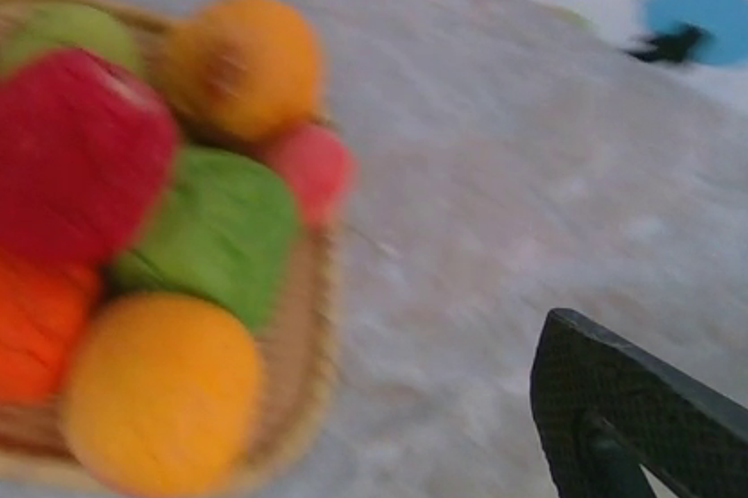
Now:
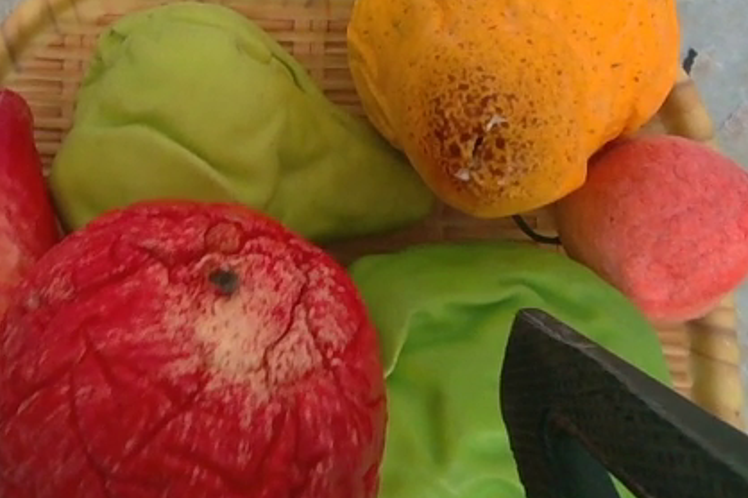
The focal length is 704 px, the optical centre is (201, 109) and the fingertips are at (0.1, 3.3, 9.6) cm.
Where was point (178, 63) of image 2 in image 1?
[83, 22]
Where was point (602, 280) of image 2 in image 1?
[273, 171]
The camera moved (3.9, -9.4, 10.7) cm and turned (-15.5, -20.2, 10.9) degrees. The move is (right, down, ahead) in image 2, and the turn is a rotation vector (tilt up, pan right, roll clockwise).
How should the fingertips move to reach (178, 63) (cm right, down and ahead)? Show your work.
Match in image 1: (83, 22)
Lens distortion: small
With the camera's turn undone = (83, 22) rotated by (15.5, 20.2, -10.9) degrees = (299, -182)
Parallax in y = -182 - 63 = -245 px
Pixels from centre = -182 - 109 = -291 px
Depth = (focal length * move down - pixels from centre * move ahead) / parallax = (704 * (-9.4) - (-291) * 10.7) / (-245) = (-6617.6 - (-3113.7)) / (-245) = -3503.9 / (-245) = 14.3 cm
Right of the camera = (x - centre x) * depth / focal length = (178 - 201) * 14.3 / 704 = -0.5 cm
Down from the camera = (y - centre y) * depth / focal length = (63 - 109) * 14.3 / 704 = -0.9 cm
From the fingertips = (right, down, depth) - fingertips = (-0.5, -0.9, 14.3) - (0.1, 3.3, 9.6) = (-0.6, -4.2, 4.7) cm
Is that point where the fingertips would close? no
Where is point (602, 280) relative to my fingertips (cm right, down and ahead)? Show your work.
Match in image 1: (273, 171)
Lens distortion: small
With the camera's turn undone = (273, 171) rotated by (15.5, 20.2, -10.9) degrees = (541, -69)
Parallax in y = -69 - 280 = -349 px
Pixels from centre = -69 - 109 = -178 px
Depth = (focal length * move down - pixels from centre * move ahead) / parallax = (704 * (-9.4) - (-178) * 10.7) / (-349) = (-6617.6 - (-1904.6)) / (-349) = -4713 / (-349) = 13.5 cm
Right of the camera = (x - centre x) * depth / focal length = (602 - 201) * 13.5 / 704 = 7.7 cm
Down from the camera = (y - centre y) * depth / focal length = (280 - 109) * 13.5 / 704 = 3.3 cm
From the fingertips = (right, down, depth) - fingertips = (7.7, 3.3, 13.5) - (0.1, 3.3, 9.6) = (7.6, 0.0, 3.9) cm
Is that point where the fingertips would close? no
